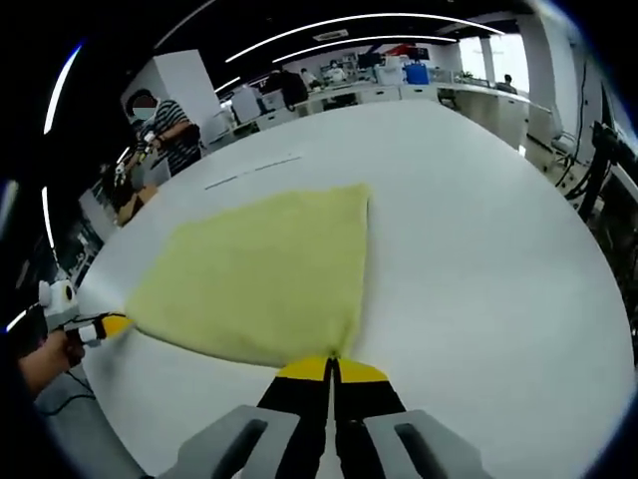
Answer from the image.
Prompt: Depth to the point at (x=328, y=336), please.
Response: Approximately 12.8 cm

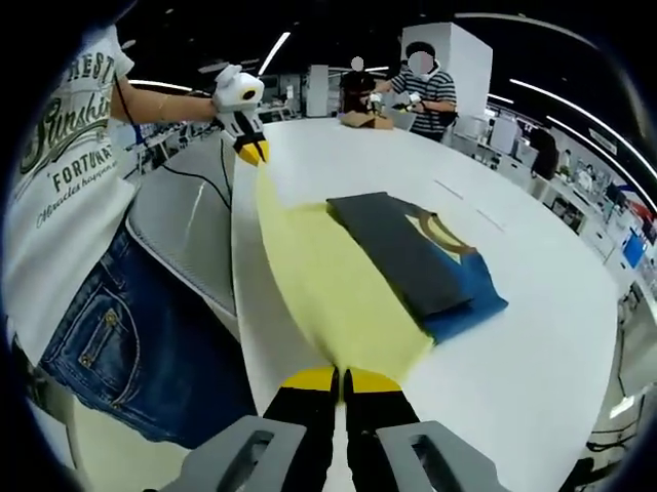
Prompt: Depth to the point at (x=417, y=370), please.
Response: Approximately 19.3 cm

